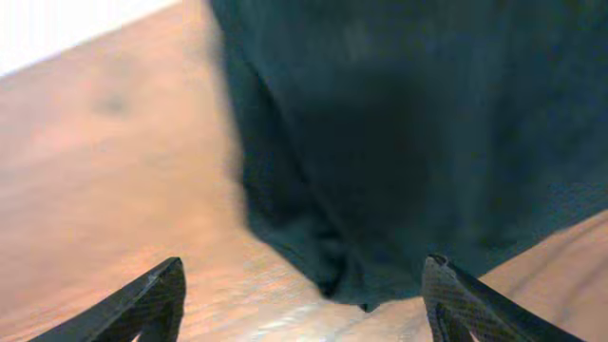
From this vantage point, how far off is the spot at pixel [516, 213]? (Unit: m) Roughly 0.176 m.
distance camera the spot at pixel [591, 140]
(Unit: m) Roughly 0.176 m.
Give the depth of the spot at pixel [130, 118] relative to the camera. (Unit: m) Roughly 0.239 m.
